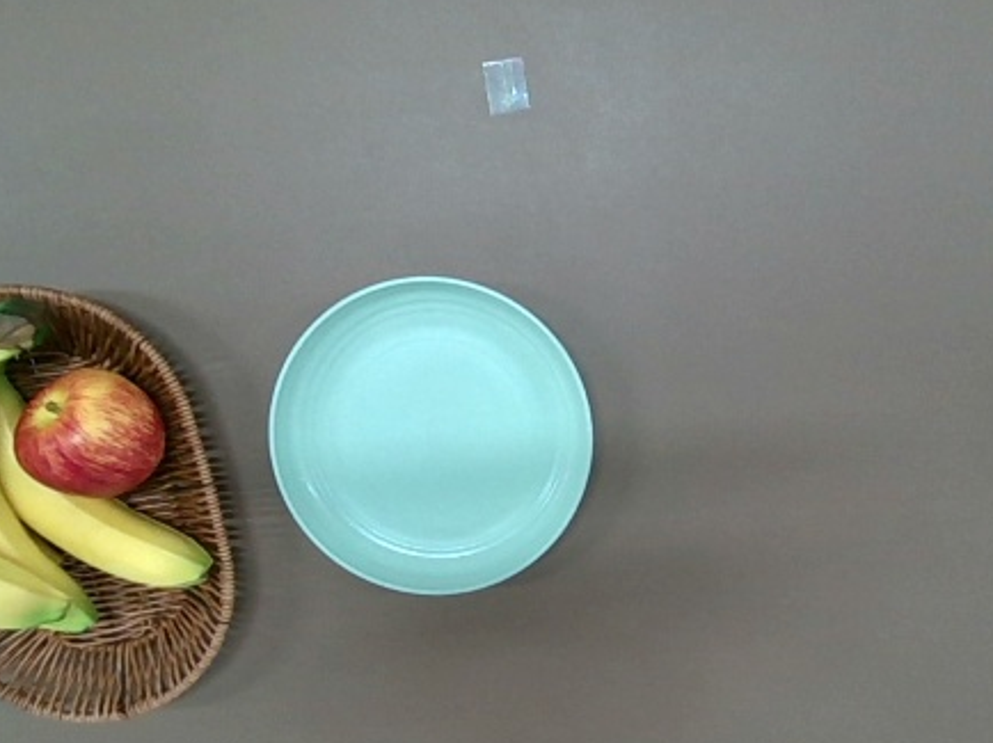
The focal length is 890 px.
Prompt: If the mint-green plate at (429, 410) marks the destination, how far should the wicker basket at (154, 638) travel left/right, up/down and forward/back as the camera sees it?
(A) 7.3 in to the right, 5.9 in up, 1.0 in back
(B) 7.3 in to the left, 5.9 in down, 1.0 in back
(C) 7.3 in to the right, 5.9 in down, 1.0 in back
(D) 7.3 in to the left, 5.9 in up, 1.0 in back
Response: A

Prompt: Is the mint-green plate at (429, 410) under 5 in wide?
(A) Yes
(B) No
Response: B

